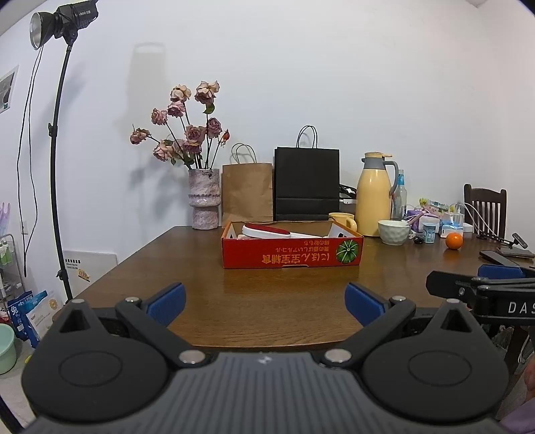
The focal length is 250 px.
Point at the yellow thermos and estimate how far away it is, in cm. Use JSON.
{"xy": [373, 195], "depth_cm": 83.9}
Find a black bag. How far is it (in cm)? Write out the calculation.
Pixel: (307, 185)
Edge pixels: (274, 172), (339, 173)
Span in pixels = √((339 - 274)² + (173 - 172)²) = 65 px
Real span ≈ 25.7 cm
Depth = focal length · real span / span in pixels = 250 · 25.7 / 65 = 98.8 cm
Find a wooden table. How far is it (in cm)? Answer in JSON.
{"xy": [268, 297], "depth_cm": 42.4}
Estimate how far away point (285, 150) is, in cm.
93.9
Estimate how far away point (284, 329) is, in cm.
32.8
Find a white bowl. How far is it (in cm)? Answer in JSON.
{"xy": [394, 232], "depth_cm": 72.2}
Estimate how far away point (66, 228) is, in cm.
105.1
